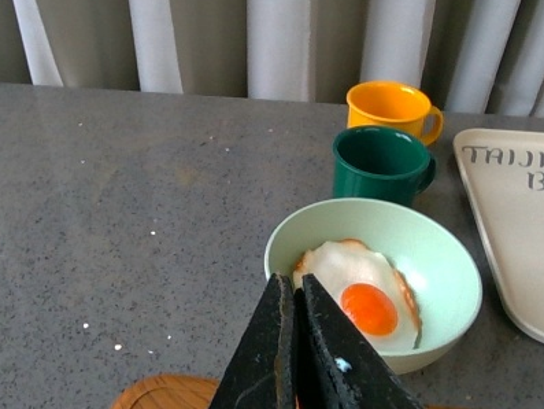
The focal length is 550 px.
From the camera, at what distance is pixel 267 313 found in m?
0.087

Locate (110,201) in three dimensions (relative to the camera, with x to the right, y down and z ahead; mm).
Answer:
(-140, -3, 465)

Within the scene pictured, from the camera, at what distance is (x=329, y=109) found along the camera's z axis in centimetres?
61.0

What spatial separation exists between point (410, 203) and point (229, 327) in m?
0.171

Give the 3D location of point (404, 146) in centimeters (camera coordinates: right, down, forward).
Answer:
(10.7, -4.7, 44.5)

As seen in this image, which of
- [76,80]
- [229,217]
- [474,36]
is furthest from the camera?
[76,80]

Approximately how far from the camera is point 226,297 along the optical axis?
1.261 feet

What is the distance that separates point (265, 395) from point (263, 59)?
0.556 meters

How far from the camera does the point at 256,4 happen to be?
558mm

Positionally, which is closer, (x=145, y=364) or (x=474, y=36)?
(x=145, y=364)

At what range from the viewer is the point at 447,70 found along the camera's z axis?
617mm

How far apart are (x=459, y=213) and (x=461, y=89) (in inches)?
7.91

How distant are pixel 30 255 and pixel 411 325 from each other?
27.9cm

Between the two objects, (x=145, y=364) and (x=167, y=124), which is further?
(x=167, y=124)

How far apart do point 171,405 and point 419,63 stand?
0.431 metres

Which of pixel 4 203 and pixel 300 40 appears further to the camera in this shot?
pixel 300 40

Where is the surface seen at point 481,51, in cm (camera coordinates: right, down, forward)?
(21.9, -16.0, 57.7)

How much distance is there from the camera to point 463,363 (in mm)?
351

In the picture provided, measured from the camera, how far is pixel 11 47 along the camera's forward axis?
0.638 metres

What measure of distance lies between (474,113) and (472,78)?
4.4 centimetres

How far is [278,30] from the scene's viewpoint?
1.851 ft

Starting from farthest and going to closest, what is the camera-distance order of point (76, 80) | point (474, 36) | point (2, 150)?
1. point (76, 80)
2. point (474, 36)
3. point (2, 150)

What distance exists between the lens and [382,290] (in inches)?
14.49
